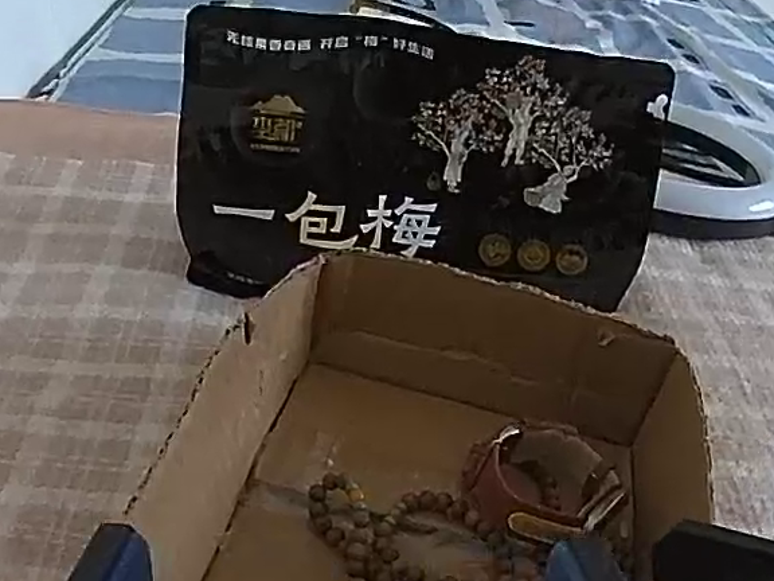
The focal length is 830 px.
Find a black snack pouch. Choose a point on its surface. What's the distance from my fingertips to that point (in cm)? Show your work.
Where the fingertips would meet: pixel (340, 547), depth ≈ 13.1 cm
Black snack pouch: pixel (421, 171), depth ≈ 39.4 cm
Ahead = object depth - fingertip depth = 39.4 - 13.1 = 26.3 cm
Right of the fingertips ≈ 3.8 cm
Down from the fingertips ≈ -11.2 cm
Distance = √(ahead² + right² + down²) = √(26.3² + 3.8² + (-11.2)²) = 28.8 cm
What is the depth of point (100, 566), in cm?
10.0
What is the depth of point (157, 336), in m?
0.391
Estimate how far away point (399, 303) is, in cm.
35.5
